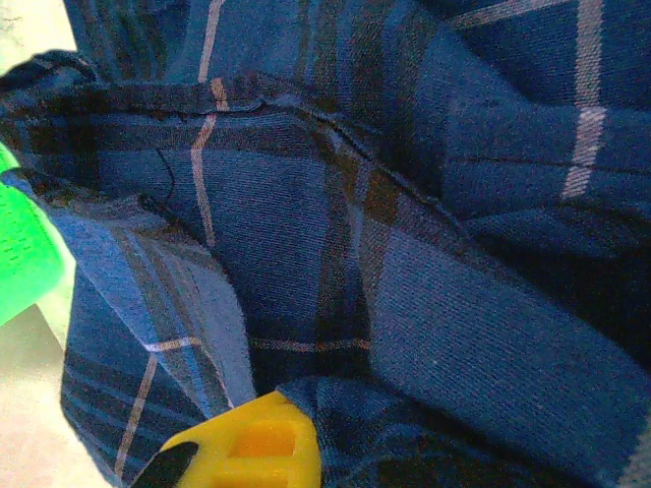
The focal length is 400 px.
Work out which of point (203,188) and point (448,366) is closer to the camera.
point (448,366)
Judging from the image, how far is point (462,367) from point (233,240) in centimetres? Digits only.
6.2
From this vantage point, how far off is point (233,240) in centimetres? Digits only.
10.1
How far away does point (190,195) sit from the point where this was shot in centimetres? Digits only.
10.7
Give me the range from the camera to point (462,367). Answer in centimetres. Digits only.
6.5
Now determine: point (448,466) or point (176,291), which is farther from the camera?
point (176,291)
